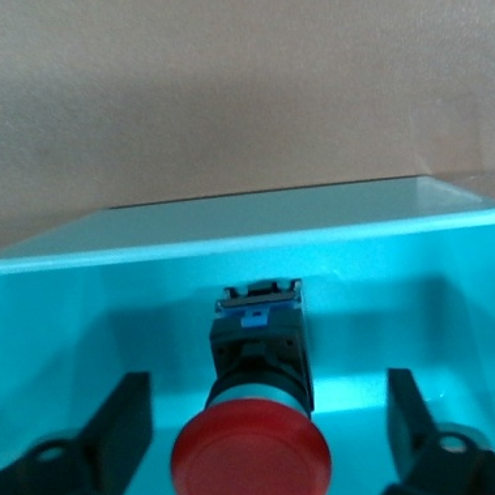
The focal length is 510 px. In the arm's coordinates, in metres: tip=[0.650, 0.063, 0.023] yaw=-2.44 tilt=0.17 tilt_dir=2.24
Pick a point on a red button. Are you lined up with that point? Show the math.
Red button: pixel (251, 469)
Going straight down, the gripper lands at: (275, 337)
Error right in the image ≈ 0.000 m
Error up in the image ≈ 0.014 m, ignoring height (the point only appears below the landing spot because of the viewpoint)
Image right, in the arm's axes = (cos(yaw), sin(yaw)) = (cos(-2.44), sin(-2.44)) = (-0.764, -0.645)
Image up, in the arm's axes = (-sin(yaw), cos(yaw)) = (0.645, -0.764)
Move = error right × image right + error up × image up = 0.000 × (-0.764, -0.645) + 0.014 × (0.645, -0.764) = (0.009, -0.011) m
New position = tip + move = (0.650, 0.063) + (0.009, -0.011) = (0.659, 0.052) m
Distance to move = √(0.009² + (-0.011)²) = 0.014 m
Lined up (within 0.02 m)? 0.014 < 0.02, so yes
